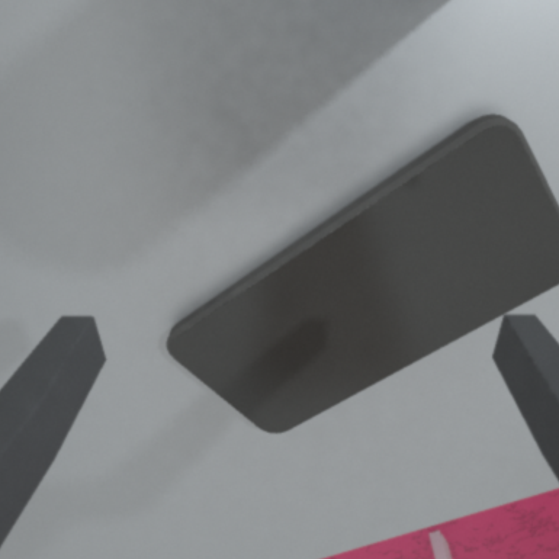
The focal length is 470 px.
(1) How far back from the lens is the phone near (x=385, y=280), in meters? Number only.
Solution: 0.17
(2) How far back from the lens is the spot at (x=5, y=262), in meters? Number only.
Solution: 0.18
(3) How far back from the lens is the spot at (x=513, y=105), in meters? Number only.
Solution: 0.14
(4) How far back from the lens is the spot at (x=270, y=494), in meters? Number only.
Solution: 0.26
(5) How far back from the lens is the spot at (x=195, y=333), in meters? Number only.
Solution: 0.19
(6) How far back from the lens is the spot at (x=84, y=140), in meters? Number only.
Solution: 0.16
